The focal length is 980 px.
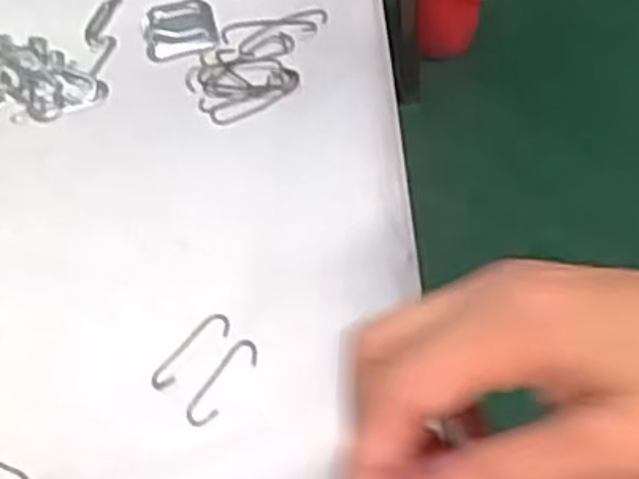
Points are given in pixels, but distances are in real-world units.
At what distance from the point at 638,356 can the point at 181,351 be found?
0.218 meters

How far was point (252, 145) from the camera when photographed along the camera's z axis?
18.40 inches

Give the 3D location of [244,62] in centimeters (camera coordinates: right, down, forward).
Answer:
(-3.8, -9.0, 49.5)

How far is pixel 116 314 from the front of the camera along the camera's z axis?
422 mm

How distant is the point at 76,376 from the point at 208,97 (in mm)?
156

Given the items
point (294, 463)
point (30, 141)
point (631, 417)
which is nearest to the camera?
point (631, 417)

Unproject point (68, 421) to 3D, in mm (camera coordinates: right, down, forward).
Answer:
(-100, 73, 392)

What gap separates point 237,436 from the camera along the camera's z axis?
1.251 ft

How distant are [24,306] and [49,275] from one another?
1.9 centimetres

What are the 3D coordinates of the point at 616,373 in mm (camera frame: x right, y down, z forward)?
(72, 32, 237)

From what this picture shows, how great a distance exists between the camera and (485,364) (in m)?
0.245

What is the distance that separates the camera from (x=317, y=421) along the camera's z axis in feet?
1.242

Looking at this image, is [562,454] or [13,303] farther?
[13,303]

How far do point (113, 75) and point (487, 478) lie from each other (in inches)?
12.80

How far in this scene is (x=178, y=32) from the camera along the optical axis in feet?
1.669

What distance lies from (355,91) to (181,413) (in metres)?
0.185

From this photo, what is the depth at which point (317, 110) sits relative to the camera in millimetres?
474

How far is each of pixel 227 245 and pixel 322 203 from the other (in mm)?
47

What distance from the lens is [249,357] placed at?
400 mm

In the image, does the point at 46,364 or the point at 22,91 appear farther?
the point at 22,91

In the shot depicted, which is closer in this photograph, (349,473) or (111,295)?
(349,473)

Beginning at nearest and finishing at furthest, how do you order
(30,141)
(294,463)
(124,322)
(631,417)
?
(631,417) < (294,463) < (124,322) < (30,141)

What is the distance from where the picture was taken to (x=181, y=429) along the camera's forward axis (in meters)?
0.385
